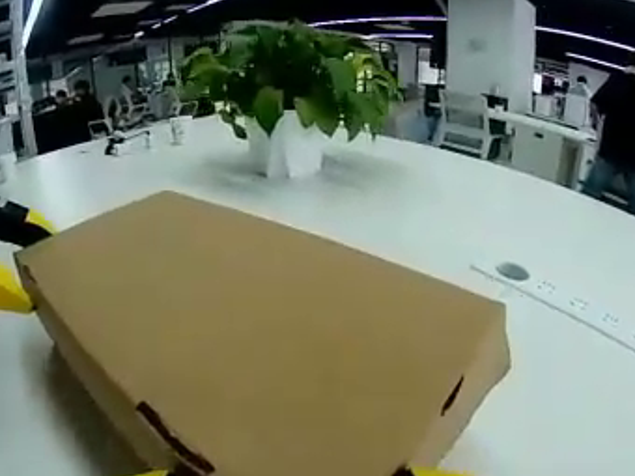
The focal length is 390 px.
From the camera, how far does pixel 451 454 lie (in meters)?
0.196

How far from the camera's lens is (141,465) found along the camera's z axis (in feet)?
0.592

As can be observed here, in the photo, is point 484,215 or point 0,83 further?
point 0,83

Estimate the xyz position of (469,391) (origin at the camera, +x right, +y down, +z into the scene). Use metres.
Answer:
(0.061, 0.058, 0.138)

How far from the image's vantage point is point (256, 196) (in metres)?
0.623

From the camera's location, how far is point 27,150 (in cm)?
166.4

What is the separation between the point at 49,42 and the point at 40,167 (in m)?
6.011

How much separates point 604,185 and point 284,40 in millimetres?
2509

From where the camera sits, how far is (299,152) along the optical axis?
2.322 feet

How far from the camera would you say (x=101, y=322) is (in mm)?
155

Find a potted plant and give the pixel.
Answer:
(288, 86)

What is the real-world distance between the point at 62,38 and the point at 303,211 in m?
6.970

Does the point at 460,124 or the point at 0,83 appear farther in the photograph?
the point at 460,124

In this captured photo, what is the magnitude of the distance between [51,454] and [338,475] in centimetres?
20.2

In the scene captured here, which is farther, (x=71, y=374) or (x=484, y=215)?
(x=484, y=215)

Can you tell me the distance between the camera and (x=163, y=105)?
566.9cm

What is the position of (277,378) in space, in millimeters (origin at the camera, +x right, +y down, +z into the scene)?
(-13, 47, 127)

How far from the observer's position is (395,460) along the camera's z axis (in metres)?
0.097
